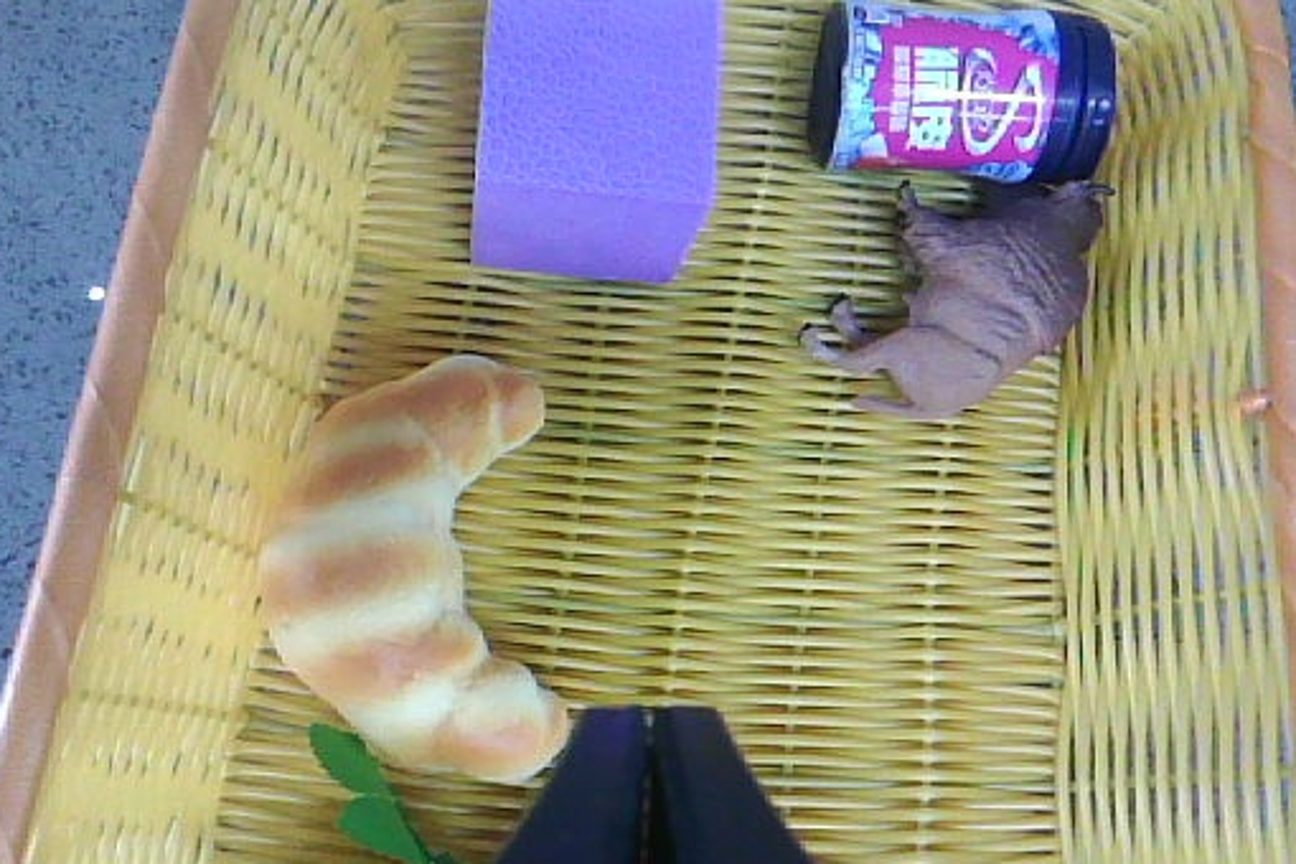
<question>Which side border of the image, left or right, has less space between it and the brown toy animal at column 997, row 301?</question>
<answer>Right</answer>
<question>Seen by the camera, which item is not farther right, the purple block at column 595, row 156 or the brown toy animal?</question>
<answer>The purple block</answer>
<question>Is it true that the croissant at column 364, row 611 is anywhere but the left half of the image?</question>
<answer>No</answer>
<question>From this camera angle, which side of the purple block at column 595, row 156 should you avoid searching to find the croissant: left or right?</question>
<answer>Right</answer>
